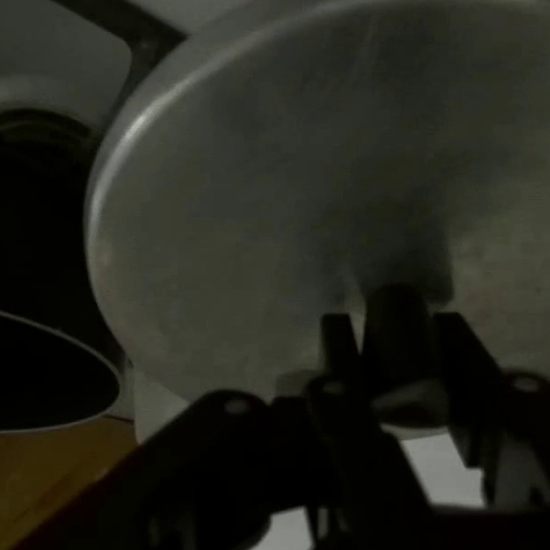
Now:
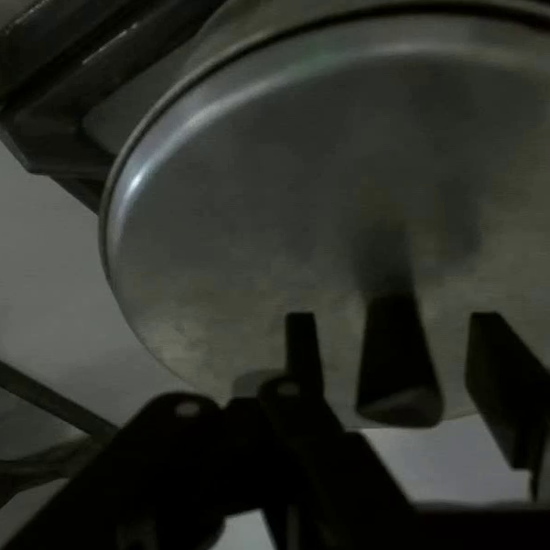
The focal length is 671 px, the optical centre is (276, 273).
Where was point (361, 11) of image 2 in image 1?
out of view
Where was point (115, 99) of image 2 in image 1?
out of view
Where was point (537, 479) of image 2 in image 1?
on the gripper
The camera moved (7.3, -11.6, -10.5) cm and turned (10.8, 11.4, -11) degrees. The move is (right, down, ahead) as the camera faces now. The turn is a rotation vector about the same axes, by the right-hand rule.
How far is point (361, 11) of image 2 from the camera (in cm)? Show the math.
Same point in image 1: out of view, so can't triangulate
Depth ≈ 13.2 cm
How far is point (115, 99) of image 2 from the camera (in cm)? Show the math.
Same point in image 1: out of view, so can't triangulate
Depth ≈ 25.3 cm
